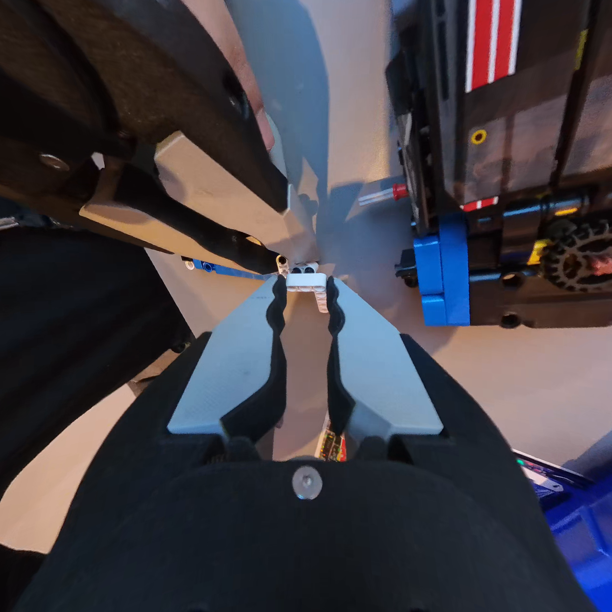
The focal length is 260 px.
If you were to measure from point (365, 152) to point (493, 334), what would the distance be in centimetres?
12.3

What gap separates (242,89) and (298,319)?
14.9 cm

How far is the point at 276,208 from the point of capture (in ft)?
0.301

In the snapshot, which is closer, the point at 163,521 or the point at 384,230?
the point at 163,521

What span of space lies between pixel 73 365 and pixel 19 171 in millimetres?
242

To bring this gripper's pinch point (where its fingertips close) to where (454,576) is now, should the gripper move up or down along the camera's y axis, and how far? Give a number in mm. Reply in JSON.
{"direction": "down", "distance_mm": 55}

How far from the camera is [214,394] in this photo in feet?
0.233

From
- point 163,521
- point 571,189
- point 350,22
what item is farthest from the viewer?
point 350,22

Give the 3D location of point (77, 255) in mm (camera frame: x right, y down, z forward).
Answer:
(-207, -46, 233)

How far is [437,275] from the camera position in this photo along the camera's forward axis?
0.094m

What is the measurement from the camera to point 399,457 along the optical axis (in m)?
0.062

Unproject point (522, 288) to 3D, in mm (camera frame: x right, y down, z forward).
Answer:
(73, -6, 86)

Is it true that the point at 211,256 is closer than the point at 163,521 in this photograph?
No

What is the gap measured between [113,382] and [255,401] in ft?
1.022

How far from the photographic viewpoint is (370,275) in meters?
0.156

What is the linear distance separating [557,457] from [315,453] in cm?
21.8

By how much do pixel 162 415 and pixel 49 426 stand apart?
27.1 cm

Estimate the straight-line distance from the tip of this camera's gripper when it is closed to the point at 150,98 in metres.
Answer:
0.108

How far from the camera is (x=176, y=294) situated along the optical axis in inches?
9.31

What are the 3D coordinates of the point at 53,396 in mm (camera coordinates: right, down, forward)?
(-229, 82, 232)

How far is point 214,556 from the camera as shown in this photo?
0.041 meters

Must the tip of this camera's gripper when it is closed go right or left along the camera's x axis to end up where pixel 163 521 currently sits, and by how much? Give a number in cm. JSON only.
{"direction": "left", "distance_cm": 2.4}

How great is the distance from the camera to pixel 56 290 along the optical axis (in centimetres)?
22.4

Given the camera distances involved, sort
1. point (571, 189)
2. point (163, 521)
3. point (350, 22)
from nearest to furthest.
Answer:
point (163, 521), point (571, 189), point (350, 22)

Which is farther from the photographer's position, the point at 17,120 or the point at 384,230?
the point at 384,230

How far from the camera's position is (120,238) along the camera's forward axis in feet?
0.377

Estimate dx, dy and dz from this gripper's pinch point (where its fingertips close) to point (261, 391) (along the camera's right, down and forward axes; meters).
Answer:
(-0.012, 0.038, -0.082)
